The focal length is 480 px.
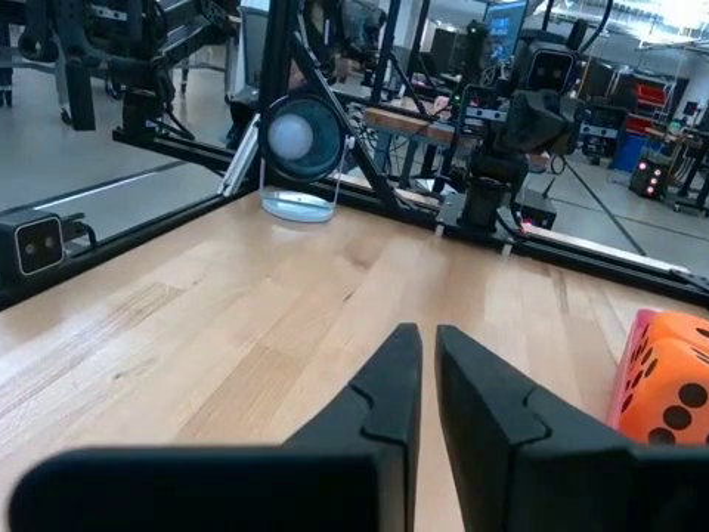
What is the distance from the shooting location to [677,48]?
4.496 metres

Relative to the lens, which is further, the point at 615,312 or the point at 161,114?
the point at 161,114

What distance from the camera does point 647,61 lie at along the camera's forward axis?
4.673 meters

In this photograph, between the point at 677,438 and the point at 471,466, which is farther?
the point at 677,438

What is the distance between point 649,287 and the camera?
27.35 inches

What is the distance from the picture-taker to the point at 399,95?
7.943 ft

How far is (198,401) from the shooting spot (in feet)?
1.098

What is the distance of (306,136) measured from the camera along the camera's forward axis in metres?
0.640

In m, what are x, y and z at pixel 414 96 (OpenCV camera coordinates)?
(0.273, -0.763, 2.145)

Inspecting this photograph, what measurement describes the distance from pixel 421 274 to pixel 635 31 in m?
5.435

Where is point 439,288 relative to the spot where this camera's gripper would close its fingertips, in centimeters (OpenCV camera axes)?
(8.4, 0.9, 46.0)

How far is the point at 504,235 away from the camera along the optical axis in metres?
0.741

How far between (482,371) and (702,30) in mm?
5986

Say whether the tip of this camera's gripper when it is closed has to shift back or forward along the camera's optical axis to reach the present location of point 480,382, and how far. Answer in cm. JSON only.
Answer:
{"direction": "back", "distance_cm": 3.2}

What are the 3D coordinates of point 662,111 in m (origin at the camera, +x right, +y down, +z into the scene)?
(3.150, -1.578, 4.644)

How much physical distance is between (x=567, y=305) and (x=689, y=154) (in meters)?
5.307

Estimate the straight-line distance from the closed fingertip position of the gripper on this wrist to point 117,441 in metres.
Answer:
0.258

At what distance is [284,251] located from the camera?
584mm

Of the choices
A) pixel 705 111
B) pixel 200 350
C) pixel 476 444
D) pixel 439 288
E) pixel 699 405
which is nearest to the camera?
pixel 476 444

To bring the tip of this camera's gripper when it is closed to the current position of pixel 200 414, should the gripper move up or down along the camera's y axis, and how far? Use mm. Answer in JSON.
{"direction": "down", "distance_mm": 80}

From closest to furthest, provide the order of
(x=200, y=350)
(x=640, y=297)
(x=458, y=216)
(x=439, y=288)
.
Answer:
(x=200, y=350), (x=439, y=288), (x=640, y=297), (x=458, y=216)

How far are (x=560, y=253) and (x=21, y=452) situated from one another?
26.98 inches

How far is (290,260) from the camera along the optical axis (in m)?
0.565

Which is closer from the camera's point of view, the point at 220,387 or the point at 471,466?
the point at 471,466

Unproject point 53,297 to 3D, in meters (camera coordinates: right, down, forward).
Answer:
(-0.248, 0.026, 0.413)

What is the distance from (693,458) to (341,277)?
517 mm

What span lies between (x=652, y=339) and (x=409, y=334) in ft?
1.201
